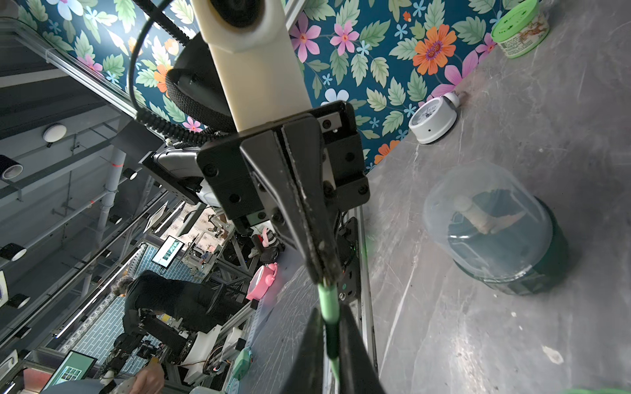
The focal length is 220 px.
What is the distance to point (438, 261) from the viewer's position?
0.310 meters

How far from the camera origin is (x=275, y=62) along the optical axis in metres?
0.125

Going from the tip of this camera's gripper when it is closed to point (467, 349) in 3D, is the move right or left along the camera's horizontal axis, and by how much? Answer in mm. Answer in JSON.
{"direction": "right", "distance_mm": 146}

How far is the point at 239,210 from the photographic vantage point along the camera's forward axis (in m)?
0.155

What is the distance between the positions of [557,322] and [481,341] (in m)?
0.065

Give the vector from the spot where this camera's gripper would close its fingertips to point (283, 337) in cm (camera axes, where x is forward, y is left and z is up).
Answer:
(43.9, 10.2, -27.7)

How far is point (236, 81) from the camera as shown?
123 millimetres

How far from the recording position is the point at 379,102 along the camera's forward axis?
0.618 metres

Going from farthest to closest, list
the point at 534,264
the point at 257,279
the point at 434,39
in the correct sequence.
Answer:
the point at 257,279, the point at 434,39, the point at 534,264

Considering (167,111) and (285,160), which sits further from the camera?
(167,111)

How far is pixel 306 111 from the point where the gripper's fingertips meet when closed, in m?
0.116

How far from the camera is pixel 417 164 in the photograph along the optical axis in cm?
47.2

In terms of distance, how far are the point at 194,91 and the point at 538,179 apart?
0.370 m

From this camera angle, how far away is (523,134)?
12.09 inches

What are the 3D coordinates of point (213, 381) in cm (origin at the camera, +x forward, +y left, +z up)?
(74.5, 38.0, -59.6)

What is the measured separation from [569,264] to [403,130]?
502 millimetres

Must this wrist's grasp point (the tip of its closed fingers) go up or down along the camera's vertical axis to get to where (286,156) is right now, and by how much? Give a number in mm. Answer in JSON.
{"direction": "up", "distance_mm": 68}

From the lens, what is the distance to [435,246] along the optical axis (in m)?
0.327

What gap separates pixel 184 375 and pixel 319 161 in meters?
1.187

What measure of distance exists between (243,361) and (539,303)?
2.159ft

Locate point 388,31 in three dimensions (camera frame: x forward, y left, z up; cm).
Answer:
(53.1, -15.1, 36.0)

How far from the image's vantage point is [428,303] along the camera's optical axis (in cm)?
29.1

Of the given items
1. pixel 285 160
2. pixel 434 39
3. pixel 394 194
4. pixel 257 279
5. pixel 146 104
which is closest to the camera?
pixel 285 160

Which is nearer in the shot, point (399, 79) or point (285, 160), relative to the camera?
point (285, 160)

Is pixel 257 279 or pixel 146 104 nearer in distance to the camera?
pixel 146 104

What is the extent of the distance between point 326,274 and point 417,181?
1.331 ft

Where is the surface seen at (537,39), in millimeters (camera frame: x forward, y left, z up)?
(367, -353, 236)
